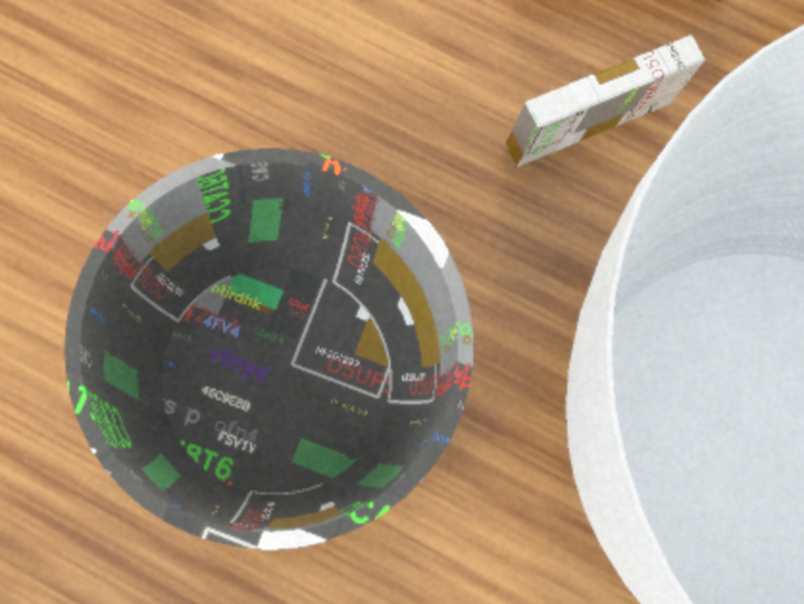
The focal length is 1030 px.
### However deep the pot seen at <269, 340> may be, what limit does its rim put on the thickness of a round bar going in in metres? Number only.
0.116

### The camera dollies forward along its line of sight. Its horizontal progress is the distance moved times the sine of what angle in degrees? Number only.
15

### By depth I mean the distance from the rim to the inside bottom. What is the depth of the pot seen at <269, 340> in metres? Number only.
0.069

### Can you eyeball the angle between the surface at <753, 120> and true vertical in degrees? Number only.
9

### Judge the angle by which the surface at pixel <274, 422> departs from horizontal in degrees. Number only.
0

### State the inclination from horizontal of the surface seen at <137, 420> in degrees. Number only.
70

